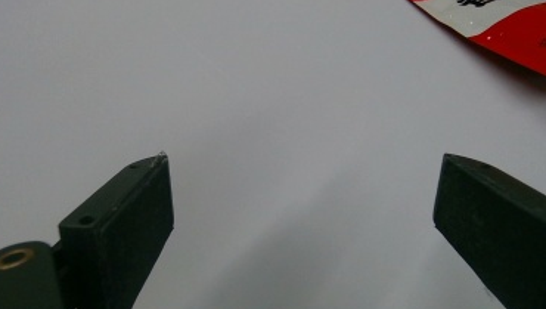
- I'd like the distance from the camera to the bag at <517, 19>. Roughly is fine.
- 20 centimeters
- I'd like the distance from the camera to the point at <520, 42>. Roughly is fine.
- 19 centimeters
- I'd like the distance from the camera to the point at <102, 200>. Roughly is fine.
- 7 centimeters
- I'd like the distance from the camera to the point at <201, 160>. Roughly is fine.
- 18 centimeters
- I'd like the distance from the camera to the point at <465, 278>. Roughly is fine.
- 13 centimeters
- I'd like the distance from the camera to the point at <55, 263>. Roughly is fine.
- 6 centimeters
